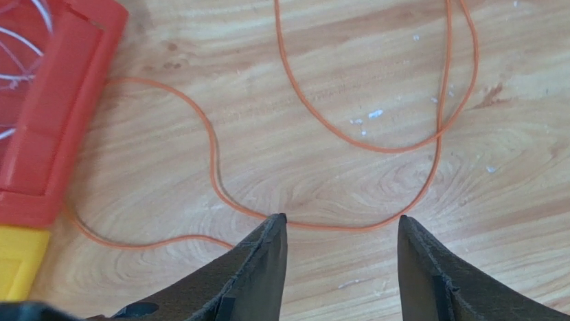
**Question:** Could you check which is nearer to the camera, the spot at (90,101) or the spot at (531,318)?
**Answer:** the spot at (531,318)

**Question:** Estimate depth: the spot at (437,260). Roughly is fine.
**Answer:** 100mm

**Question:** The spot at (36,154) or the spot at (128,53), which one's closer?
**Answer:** the spot at (36,154)

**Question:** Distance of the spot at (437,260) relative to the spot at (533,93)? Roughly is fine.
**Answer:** 215mm

